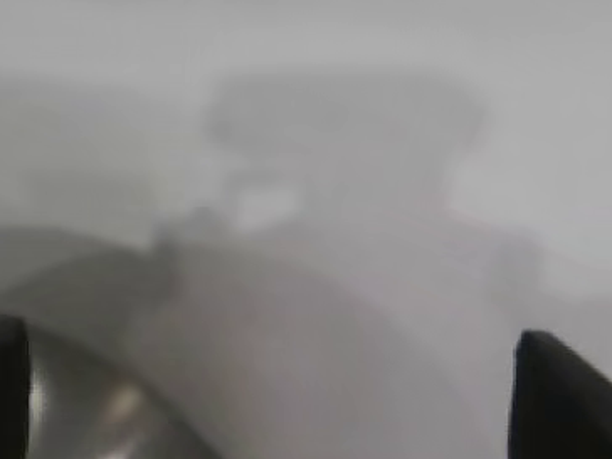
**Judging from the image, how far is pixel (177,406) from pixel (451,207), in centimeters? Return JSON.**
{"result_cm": 11.8}

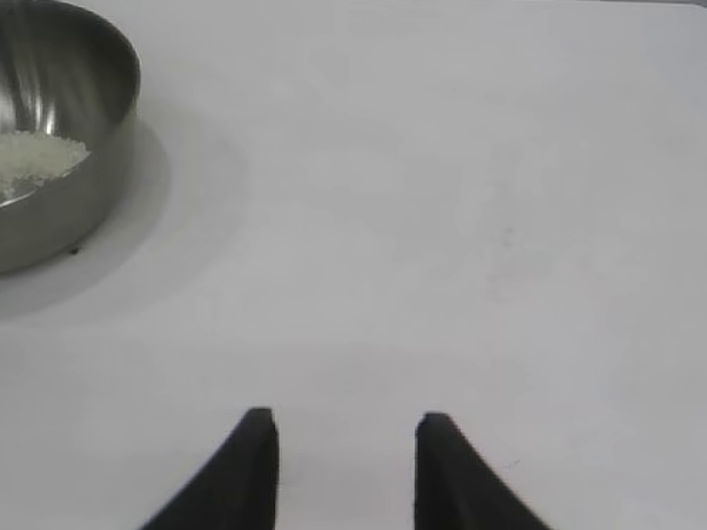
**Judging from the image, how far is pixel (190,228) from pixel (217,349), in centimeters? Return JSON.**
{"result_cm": 9.5}

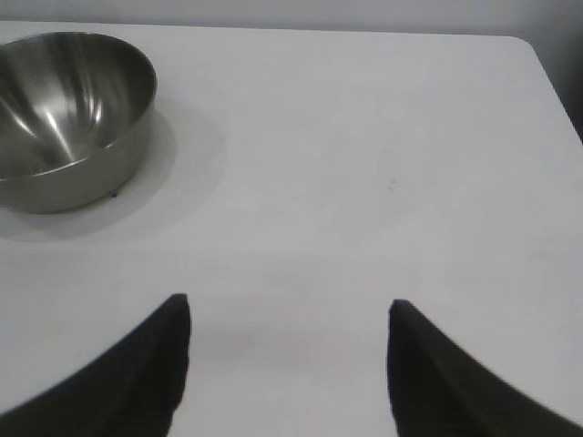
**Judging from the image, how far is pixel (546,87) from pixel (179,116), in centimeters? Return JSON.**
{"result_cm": 42.3}

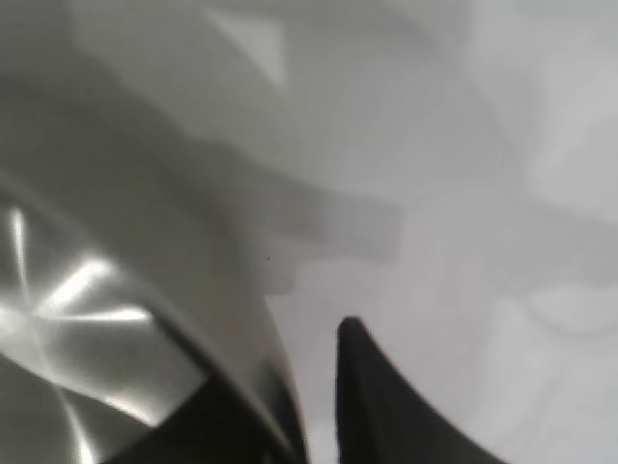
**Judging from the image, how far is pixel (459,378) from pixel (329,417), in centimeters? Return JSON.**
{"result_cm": 5.9}

